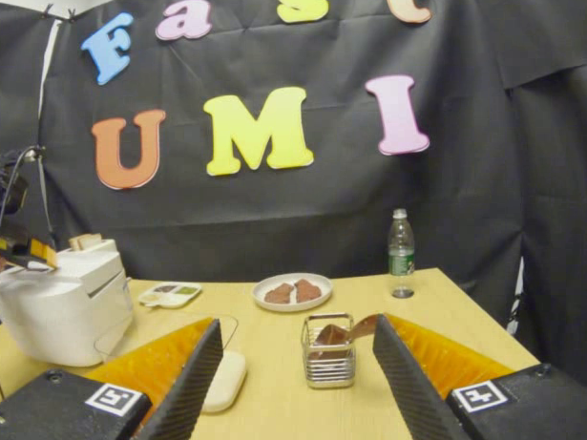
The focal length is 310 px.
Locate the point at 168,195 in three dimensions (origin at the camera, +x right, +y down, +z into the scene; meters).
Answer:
(-0.421, -0.091, 0.972)

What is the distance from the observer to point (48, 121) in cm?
88.5

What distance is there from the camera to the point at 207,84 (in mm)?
925

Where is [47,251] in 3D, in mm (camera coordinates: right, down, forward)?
(-375, 62, 352)

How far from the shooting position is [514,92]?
0.76m

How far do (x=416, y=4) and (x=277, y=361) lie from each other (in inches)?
52.24

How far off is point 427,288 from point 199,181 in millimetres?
775

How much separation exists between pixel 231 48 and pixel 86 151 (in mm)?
692

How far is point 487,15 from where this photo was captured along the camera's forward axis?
71.4 cm

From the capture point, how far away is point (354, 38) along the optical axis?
86.4cm

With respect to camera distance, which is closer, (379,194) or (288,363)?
(288,363)

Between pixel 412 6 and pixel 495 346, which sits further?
pixel 412 6

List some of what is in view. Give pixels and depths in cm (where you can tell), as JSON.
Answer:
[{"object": "wire chopstick holder", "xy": [329, 358]}, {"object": "cooker", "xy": [67, 315], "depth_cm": 35.6}, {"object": "wooden spoon", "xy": [362, 328], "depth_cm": 35.1}, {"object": "small white tray", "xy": [169, 294], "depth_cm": 78.8}, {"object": "water bottle", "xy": [401, 253]}]

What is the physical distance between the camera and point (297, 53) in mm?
895

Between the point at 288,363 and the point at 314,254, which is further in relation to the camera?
the point at 314,254

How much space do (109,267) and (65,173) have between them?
0.73m

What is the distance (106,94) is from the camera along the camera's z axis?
36.07 inches

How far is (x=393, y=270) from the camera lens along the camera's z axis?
0.68m
